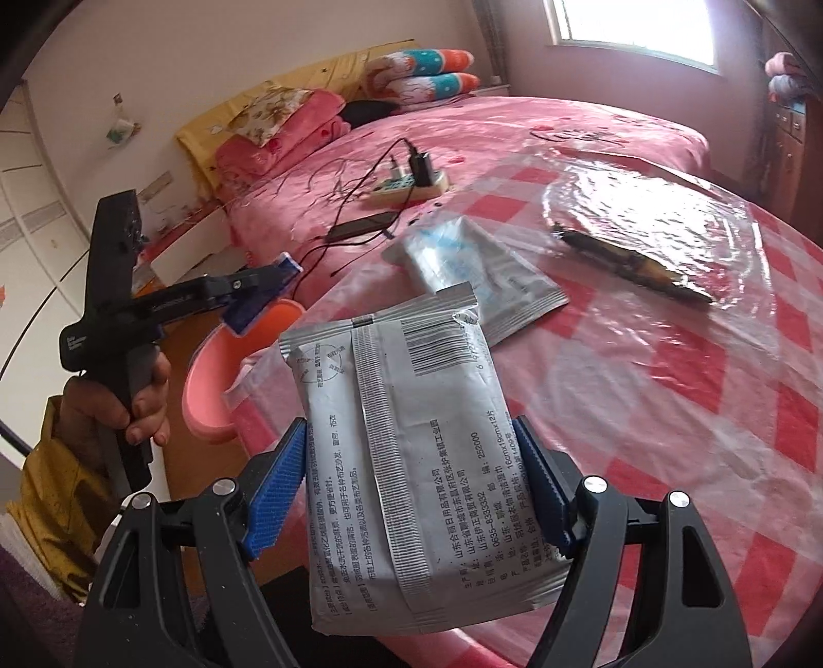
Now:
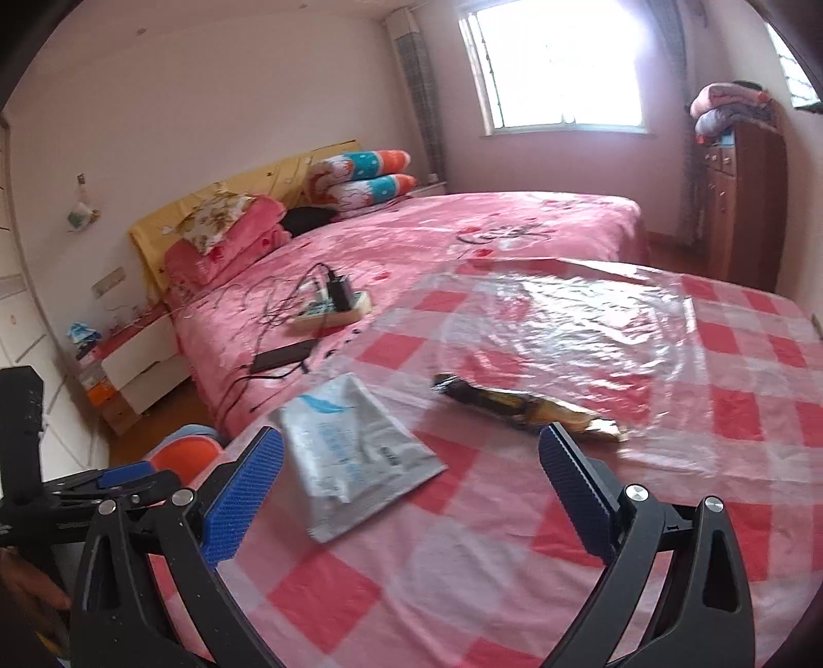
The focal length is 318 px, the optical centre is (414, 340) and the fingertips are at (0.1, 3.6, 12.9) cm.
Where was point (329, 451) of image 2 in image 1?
[458, 279]
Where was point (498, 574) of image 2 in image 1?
[625, 396]
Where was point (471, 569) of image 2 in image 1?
[602, 389]
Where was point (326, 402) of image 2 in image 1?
[446, 238]
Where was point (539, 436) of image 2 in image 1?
[644, 287]
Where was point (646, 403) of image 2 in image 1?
[725, 286]
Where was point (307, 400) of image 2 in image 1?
[426, 235]
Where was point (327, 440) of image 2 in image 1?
[454, 270]
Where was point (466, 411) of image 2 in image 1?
[580, 257]
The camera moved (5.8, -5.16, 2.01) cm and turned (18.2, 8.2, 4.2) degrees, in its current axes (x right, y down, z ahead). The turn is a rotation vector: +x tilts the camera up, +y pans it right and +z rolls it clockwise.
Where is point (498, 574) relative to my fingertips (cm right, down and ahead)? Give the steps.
Same point in image 1: (625, 396)
Lens distortion: too large to triangulate
Depth by eye ≈ 12.9 cm
Right of the camera ≈ 4.4 cm
Down from the camera ≈ 12.3 cm
From the fingertips = (right, down, depth) - fingertips = (4.4, 12.3, 12.9) - (0.1, 3.6, 12.9) = (4.3, 8.7, 0.0) cm
Between the fingers? no
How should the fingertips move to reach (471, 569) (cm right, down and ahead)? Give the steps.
Same point in image 1: (602, 389)
Lens distortion: too large to triangulate
Depth by eye ≈ 13.5 cm
Right of the camera ≈ 3.1 cm
Down from the camera ≈ 12.2 cm
From the fingertips = (right, down, depth) - fingertips = (3.1, 12.2, 13.5) - (0.1, 3.6, 12.9) = (3.0, 8.6, 0.6) cm
Between the fingers? no
